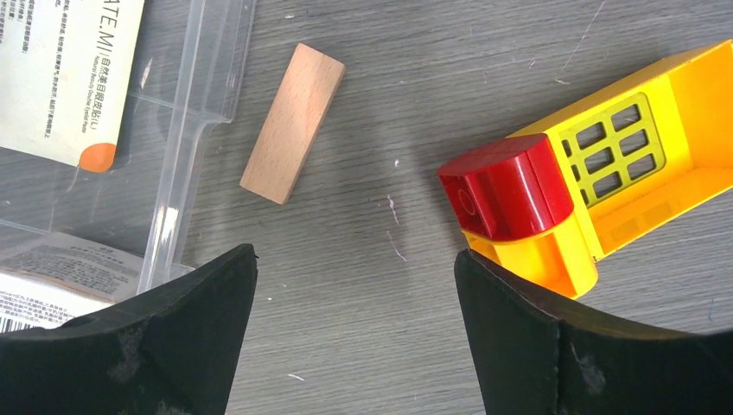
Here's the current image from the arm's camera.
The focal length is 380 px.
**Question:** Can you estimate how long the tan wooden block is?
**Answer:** ~0.07 m

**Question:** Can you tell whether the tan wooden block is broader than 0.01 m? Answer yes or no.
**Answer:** yes

